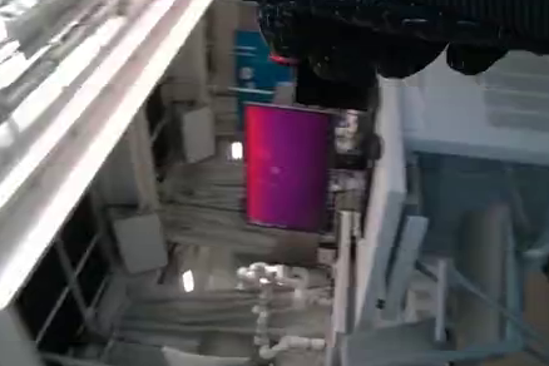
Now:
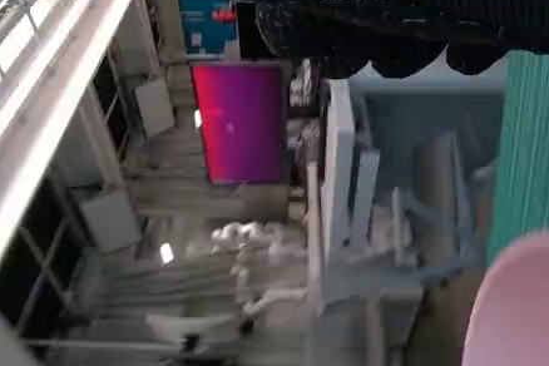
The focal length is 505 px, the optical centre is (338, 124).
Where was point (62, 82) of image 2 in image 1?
[116, 100]
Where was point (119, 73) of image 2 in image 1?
[170, 97]
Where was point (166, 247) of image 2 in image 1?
[188, 275]
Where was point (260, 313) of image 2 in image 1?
[275, 359]
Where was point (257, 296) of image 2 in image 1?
[274, 340]
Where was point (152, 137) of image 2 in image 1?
[191, 163]
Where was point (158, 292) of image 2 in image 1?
[176, 321]
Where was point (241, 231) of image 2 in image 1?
[267, 271]
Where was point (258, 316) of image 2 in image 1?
[273, 362]
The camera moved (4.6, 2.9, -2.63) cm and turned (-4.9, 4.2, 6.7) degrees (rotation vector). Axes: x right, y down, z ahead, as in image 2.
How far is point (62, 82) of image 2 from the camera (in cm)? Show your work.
In image 1: (116, 100)
Lens distortion: small
With the camera's turn undone = (116, 100) rotated by (4.9, -4.2, -6.7) degrees = (65, 84)
Shift in x = 65 − 62 = 3 px, too small to triangulate
Depth ≈ 379.9 cm
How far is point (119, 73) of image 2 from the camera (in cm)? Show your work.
In image 1: (170, 97)
Lens distortion: small
With the camera's turn undone = (170, 97) rotated by (4.9, -4.2, -6.7) degrees = (122, 75)
Shift in x = 122 − 119 = 3 px, too small to triangulate
Depth ≈ 544.8 cm
